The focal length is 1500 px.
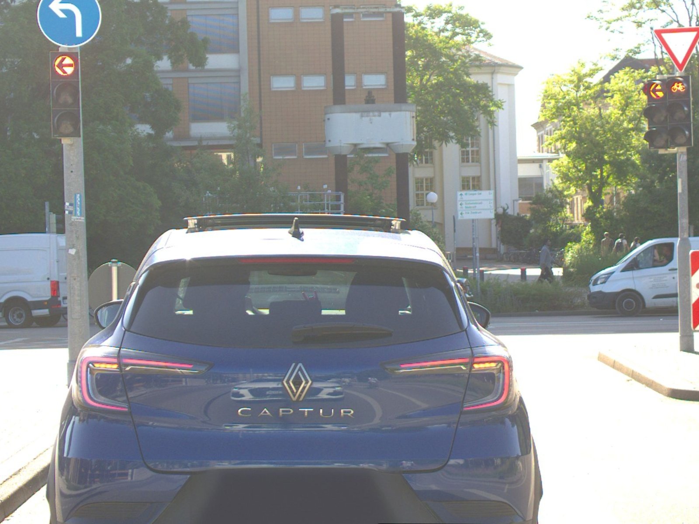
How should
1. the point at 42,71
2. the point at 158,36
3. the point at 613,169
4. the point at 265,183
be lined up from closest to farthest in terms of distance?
the point at 265,183 → the point at 42,71 → the point at 158,36 → the point at 613,169

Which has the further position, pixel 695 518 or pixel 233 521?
pixel 695 518

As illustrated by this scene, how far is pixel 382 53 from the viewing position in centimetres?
7990

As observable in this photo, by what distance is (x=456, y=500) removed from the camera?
503cm

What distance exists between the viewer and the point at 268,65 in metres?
79.7

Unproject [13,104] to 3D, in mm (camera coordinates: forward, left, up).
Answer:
(53633, 12035, 5611)

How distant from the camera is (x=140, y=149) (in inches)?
2101

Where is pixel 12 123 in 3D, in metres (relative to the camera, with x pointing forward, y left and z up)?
(53.14, 11.97, 4.88)

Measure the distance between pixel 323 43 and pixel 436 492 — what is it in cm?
7586

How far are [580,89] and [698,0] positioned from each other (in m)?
10.8

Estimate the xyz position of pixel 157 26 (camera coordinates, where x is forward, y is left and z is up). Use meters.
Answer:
(60.56, 7.76, 9.45)

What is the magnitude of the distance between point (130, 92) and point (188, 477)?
50244mm

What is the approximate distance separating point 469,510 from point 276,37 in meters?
75.9

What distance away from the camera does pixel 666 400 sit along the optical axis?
13864 mm

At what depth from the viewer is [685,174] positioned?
39.5 metres

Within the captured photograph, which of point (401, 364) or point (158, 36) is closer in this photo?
point (401, 364)

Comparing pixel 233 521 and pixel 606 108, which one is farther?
pixel 606 108

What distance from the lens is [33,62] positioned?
51270 mm

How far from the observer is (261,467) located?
194 inches

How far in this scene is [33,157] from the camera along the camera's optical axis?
171 ft

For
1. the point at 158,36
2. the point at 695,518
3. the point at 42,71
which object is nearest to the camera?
the point at 695,518

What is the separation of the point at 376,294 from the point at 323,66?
75301 mm

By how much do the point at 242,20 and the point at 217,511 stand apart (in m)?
76.4
